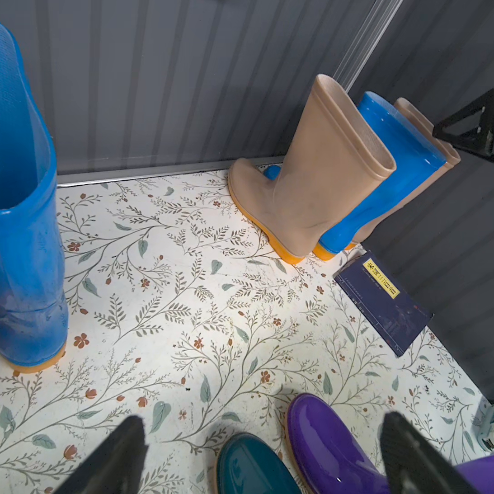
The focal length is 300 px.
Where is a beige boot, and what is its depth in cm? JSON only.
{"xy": [338, 162], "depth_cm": 43.8}
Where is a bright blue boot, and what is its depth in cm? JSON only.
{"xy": [24, 268], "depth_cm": 17.6}
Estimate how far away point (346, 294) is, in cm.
61.2
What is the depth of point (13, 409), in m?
0.303
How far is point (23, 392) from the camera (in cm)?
31.3
